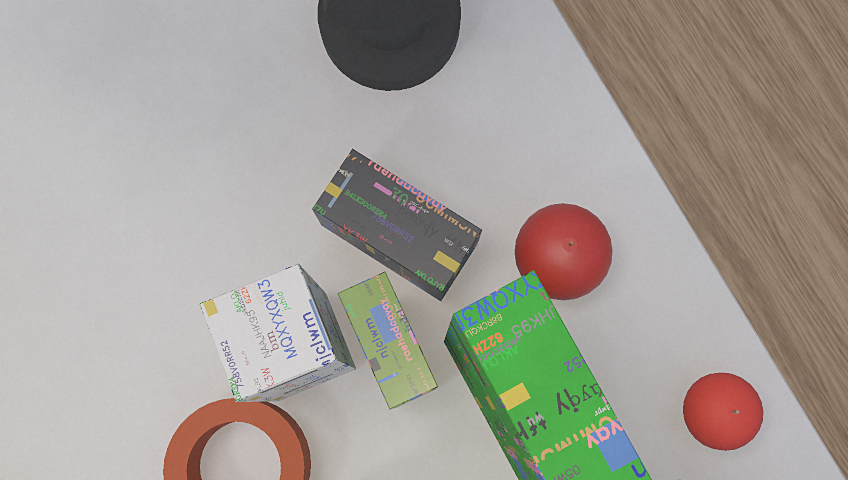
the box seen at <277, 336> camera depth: 26 inches.
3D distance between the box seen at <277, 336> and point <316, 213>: 7 inches.
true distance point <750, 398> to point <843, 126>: 39 inches.
